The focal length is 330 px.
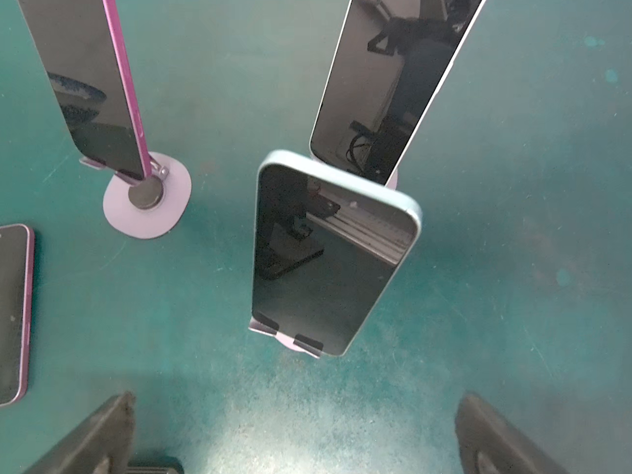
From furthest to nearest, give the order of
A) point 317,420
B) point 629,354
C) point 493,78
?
point 493,78 → point 629,354 → point 317,420

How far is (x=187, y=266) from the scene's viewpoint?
30.4 centimetres

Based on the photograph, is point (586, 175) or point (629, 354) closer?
point (629, 354)

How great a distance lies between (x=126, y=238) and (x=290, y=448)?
23.1 cm

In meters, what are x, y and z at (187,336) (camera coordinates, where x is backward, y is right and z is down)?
(-0.288, -0.115, 0.083)

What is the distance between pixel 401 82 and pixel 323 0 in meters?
0.25

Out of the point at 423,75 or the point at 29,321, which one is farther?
the point at 29,321

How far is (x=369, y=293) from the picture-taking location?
17.8cm

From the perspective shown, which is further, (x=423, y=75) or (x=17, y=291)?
(x=17, y=291)

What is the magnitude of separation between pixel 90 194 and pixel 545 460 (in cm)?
38.0

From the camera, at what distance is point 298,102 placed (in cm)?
35.3

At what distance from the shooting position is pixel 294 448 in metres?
0.27

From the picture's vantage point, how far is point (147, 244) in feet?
1.01

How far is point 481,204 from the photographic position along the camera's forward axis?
0.33 m

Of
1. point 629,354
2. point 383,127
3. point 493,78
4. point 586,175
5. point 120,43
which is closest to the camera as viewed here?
point 120,43

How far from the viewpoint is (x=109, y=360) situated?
0.28m

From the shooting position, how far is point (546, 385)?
0.946 feet

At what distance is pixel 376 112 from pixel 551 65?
0.27m

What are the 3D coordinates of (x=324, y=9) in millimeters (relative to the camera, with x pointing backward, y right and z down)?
(-386, 9, -252)

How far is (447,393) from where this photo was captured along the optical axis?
0.933ft

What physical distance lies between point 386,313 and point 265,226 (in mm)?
173

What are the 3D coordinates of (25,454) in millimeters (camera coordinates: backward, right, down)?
(-260, -242, 168)

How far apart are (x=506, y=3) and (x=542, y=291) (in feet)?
1.01
